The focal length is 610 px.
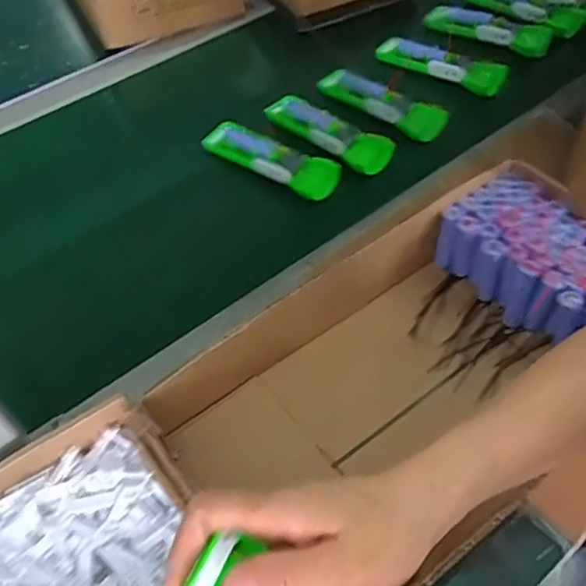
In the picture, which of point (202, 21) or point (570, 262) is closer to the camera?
point (570, 262)

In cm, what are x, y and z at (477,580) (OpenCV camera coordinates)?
(13.6, 21.1, 45.0)

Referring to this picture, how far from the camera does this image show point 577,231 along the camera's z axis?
527 mm

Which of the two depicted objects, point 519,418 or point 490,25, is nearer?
point 519,418

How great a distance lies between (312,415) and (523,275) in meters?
0.207

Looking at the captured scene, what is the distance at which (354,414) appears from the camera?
1.646 ft

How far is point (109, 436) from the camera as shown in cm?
45.5

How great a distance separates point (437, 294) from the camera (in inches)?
22.45

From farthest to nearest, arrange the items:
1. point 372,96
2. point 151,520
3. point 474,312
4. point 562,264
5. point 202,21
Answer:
point 202,21
point 372,96
point 474,312
point 562,264
point 151,520

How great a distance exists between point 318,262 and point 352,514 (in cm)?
32.1

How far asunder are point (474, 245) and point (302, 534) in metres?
0.320

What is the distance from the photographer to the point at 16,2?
2.854 feet

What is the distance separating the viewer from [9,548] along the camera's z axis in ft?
1.369

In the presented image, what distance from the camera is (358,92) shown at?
719mm

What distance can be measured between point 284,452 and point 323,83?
0.469m

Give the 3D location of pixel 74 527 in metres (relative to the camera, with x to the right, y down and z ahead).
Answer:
(-0.156, 0.167, 0.435)

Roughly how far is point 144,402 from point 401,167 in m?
0.435

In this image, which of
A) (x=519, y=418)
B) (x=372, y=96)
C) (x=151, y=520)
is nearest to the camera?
(x=519, y=418)

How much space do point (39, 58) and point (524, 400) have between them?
2.447 feet

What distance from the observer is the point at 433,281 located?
1.892ft

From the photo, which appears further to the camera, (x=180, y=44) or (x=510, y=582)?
(x=180, y=44)

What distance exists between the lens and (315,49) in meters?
0.837

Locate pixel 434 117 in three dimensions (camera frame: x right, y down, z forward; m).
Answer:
(0.159, -0.198, 0.688)
